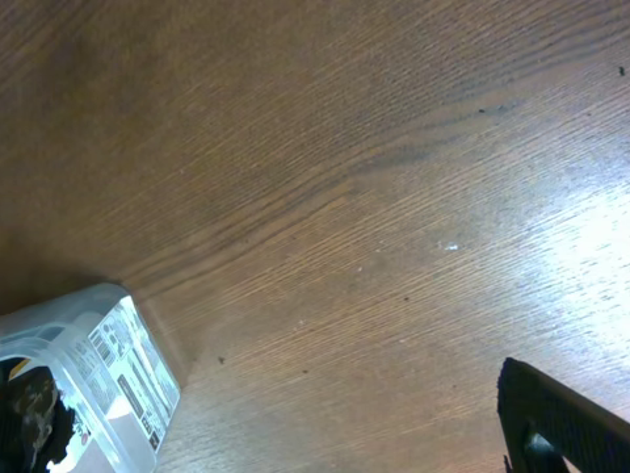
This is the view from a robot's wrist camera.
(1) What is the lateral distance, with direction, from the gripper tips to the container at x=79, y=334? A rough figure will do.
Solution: 0.10 metres left.
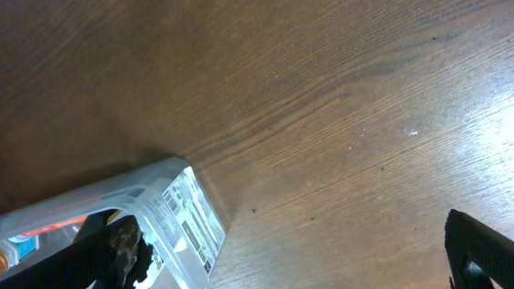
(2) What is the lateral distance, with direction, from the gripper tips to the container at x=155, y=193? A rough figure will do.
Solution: 0.10 metres left.
